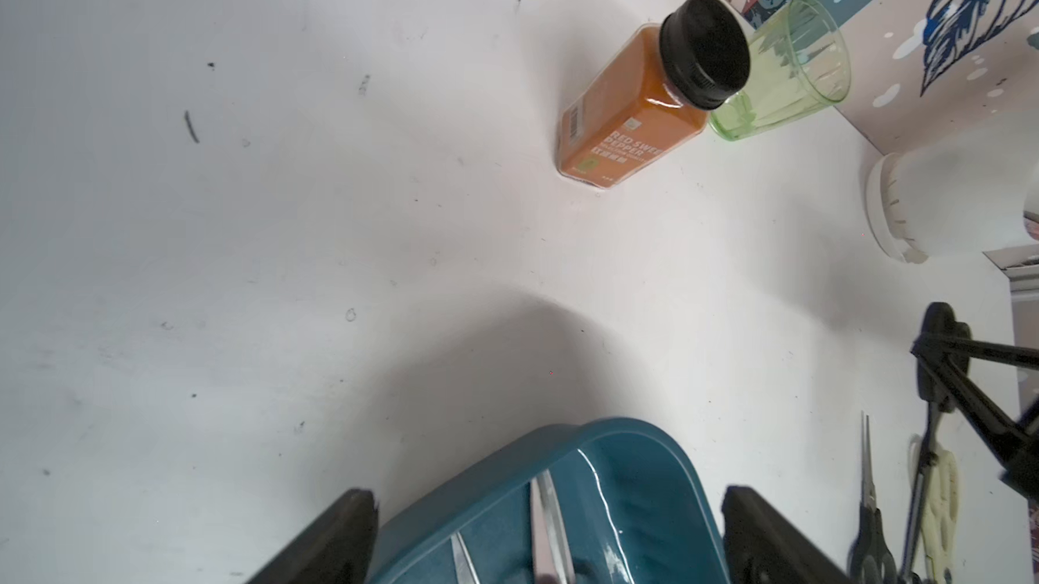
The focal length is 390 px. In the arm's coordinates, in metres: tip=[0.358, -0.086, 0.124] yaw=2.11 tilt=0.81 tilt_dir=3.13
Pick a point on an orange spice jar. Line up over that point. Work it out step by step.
Orange spice jar: at (679, 67)
Where the gripper would land: (440, 432)
Offset right in the picture ≈ 0.070 m
Offset up in the picture ≈ 0.146 m
Picture right, in the arm's axes = (cos(yaw), sin(yaw)) = (cos(2.11), sin(2.11)) = (-0.513, 0.858)
Picture up, in the arm's axes = (-sin(yaw), cos(yaw)) = (-0.858, -0.513)
Move = offset right × picture right + offset up × picture up = 0.070 × (-0.513, 0.858) + 0.146 × (-0.858, -0.513) = (-0.161, -0.015) m
New position = tip + move = (0.358, -0.086) + (-0.161, -0.015) = (0.197, -0.101) m
Distance to move = √((-0.161)² + (-0.015)²) = 0.162 m
Lined up already (within 0.02 m)? 0.162 ≥ 0.02, so no
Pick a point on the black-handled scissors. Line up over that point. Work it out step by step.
Black-handled scissors: at (873, 573)
Where the gripper would land: (440, 432)
Offset right in the picture ≈ 0.363 m
Offset up in the picture ≈ -0.133 m
Picture right, in the arm's axes = (cos(yaw), sin(yaw)) = (cos(2.11), sin(2.11)) = (-0.513, 0.858)
Picture up, in the arm's axes = (-sin(yaw), cos(yaw)) = (-0.858, -0.513)
Move = offset right × picture right + offset up × picture up = 0.363 × (-0.513, 0.858) + (-0.133) × (-0.858, -0.513) = (-0.072, 0.380) m
New position = tip + move = (0.358, -0.086) + (-0.072, 0.380) = (0.286, 0.294) m
Distance to move = √((-0.072)² + 0.380²) = 0.387 m
Lined up already (within 0.02 m)? 0.387 ≥ 0.02, so no
